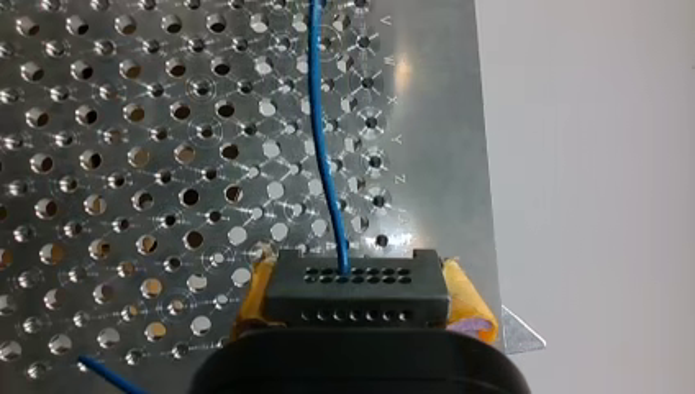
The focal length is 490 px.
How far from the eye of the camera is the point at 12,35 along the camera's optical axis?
0.706 ft

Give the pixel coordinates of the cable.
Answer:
[323, 148]

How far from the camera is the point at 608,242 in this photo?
289 mm

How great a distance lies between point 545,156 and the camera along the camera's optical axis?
0.280 m

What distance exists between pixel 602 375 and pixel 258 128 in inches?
9.44

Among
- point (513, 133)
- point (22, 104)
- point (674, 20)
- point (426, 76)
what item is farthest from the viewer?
point (674, 20)

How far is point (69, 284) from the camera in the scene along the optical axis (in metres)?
0.219

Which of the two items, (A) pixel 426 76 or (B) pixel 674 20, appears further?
(B) pixel 674 20

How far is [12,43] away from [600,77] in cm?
30.2

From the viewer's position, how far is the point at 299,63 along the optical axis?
0.241 m

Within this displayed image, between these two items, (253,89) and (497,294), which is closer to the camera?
(253,89)

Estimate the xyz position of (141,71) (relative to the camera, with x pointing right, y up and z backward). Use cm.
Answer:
(-9.5, 6.3, -22.6)

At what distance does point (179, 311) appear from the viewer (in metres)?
0.228

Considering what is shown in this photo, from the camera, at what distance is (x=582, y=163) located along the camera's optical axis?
0.285 metres

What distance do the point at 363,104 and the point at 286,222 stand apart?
2.78 inches

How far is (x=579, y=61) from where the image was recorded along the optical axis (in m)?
0.284

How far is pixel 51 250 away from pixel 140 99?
7.7 centimetres

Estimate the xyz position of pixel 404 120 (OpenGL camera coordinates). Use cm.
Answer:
(2.8, 4.6, -25.2)
